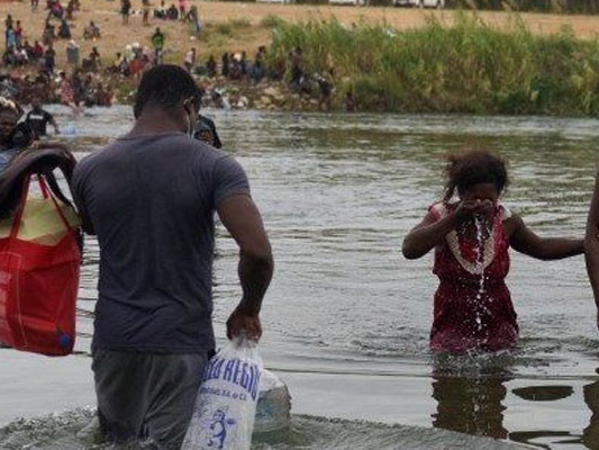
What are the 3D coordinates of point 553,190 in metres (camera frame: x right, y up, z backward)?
(3.06, 0.41, -22.97)

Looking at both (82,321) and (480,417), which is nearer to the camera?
(480,417)

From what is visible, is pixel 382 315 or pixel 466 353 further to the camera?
pixel 382 315

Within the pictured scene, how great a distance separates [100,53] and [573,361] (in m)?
54.7

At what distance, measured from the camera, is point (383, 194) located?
22.2 m

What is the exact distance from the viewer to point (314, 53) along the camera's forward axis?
176 feet

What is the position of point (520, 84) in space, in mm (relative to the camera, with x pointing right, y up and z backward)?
(5814, 3678, -50088)

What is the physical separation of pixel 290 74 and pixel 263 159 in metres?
24.0

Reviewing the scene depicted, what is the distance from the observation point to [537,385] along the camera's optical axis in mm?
9212

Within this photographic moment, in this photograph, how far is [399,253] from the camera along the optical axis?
15.6 meters

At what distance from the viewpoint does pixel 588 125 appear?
43.0 metres

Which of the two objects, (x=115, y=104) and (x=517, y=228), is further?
(x=115, y=104)

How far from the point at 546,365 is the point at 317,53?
44.1m

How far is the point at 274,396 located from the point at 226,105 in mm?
44471

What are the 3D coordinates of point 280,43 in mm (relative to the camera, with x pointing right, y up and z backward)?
(-546, 5204, -54968)

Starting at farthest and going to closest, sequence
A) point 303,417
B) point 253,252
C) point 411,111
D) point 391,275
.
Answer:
point 411,111, point 391,275, point 303,417, point 253,252

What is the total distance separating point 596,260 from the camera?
8834mm

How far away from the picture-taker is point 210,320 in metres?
6.37

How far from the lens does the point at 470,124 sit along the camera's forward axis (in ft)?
143

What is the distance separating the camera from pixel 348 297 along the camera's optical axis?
42.6ft

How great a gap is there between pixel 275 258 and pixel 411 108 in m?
35.6

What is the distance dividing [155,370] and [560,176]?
782 inches

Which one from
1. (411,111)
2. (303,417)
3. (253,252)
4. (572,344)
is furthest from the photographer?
(411,111)
